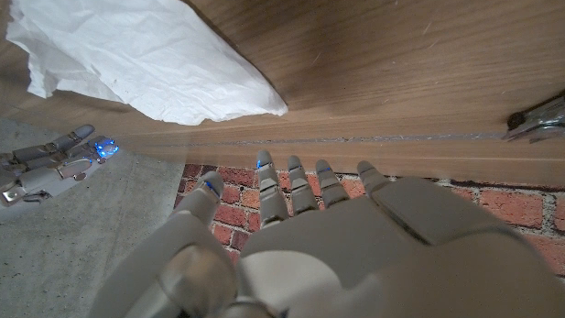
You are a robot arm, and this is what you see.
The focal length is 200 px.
Between the tissue at pixel (144, 52) and the point at (114, 25), the one that comes first in depth is the point at (114, 25).
The 3D distance between the point at (226, 89) and the tissue at pixel (144, 52) comes to 7.6 centimeters.
The point at (240, 156) sits 55.7 centimeters from the camera.
